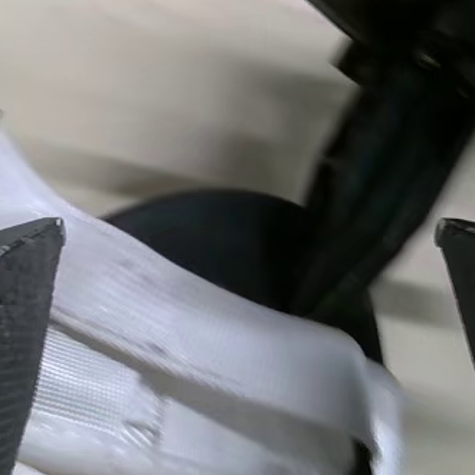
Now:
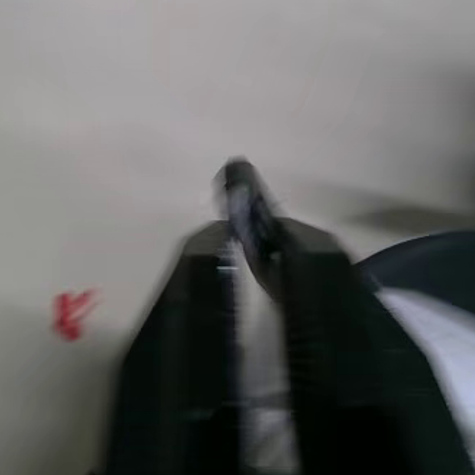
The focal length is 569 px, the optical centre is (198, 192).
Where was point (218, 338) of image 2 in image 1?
on the gripper
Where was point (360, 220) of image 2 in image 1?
[101, 187]
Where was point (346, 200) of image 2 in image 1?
[90, 169]
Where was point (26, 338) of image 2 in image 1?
out of view
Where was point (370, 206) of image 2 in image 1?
[115, 175]
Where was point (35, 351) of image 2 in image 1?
out of view
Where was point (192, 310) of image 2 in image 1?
on the gripper
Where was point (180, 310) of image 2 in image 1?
on the gripper
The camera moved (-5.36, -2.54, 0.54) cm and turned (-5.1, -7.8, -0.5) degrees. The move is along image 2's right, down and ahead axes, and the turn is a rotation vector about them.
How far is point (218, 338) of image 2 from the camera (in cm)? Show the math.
In image 1: it moves with the camera, so can't triangulate
Depth ≈ 6.7 cm
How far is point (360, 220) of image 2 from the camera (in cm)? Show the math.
In image 1: (101, 187)
Lens distortion: small
Corrected for the turn = (101, 187) rotated by (5.1, 7.8, 0.5) degrees = (179, 136)
Parallax in x = 179 - 360 = -181 px
Pixels from centre = 179 - 198 = -19 px
Depth = (focal length × move right - pixels from centre × move ahead) / parallax = (569 × (-5.36) - (-19) × 0.54) / (-181) = (-3049.84 - (-10.26)) / (-181) = -3039.58 / (-181) = 16.8 cm
